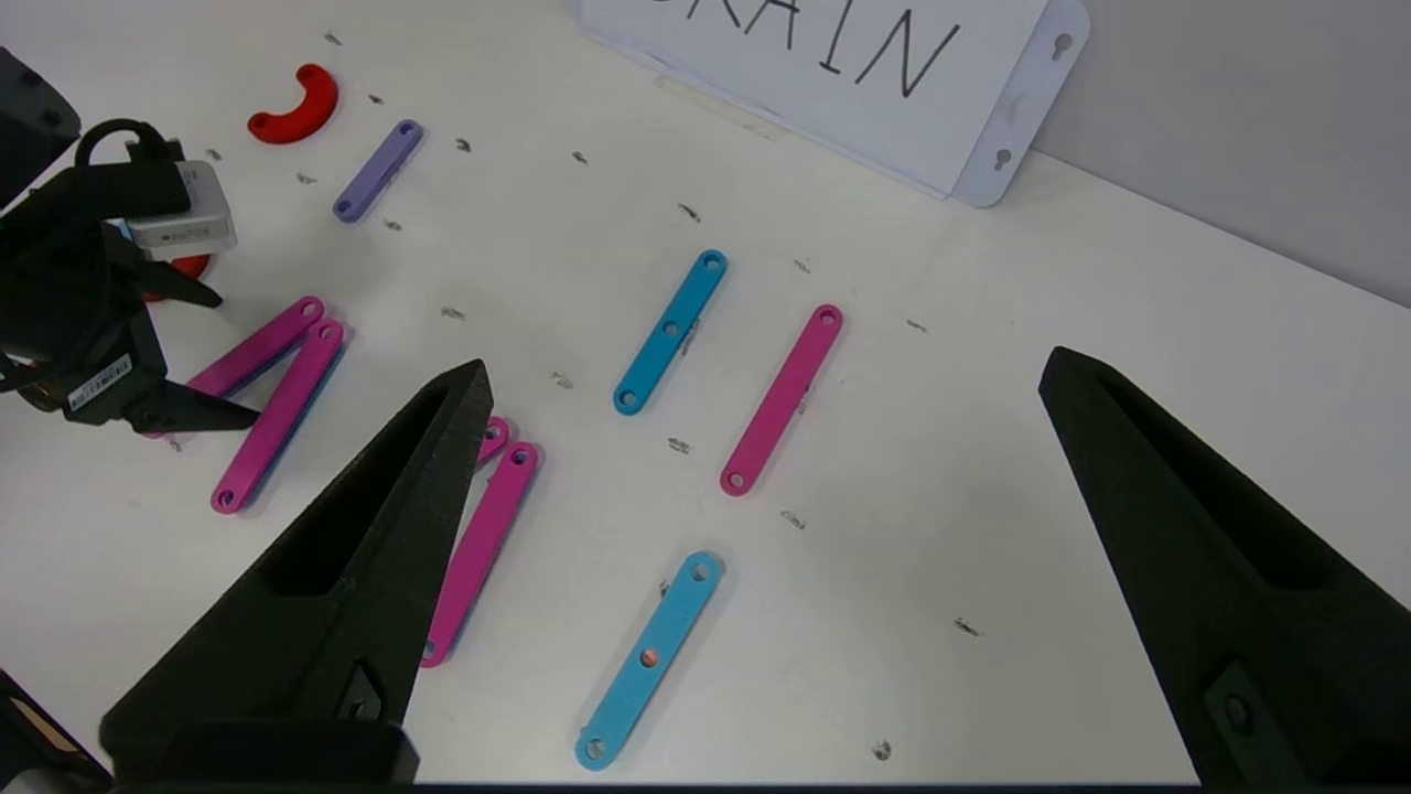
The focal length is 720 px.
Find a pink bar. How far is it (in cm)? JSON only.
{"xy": [786, 393], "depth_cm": 41.2}
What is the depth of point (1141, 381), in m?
0.407
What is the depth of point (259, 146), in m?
0.513
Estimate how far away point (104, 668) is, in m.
0.396
